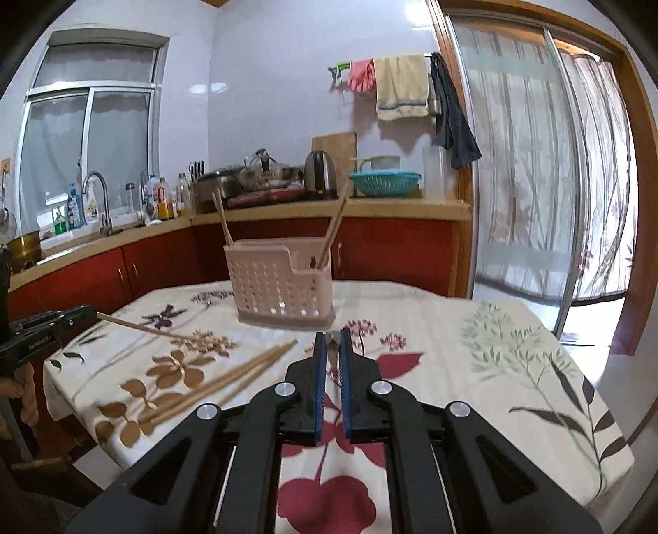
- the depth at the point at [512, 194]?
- 40.5 in
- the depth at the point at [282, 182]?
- 42.3 in
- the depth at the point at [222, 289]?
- 25.4 in
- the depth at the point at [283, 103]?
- 48.7 in
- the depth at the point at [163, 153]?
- 50.3 in
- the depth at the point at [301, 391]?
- 3.1 in
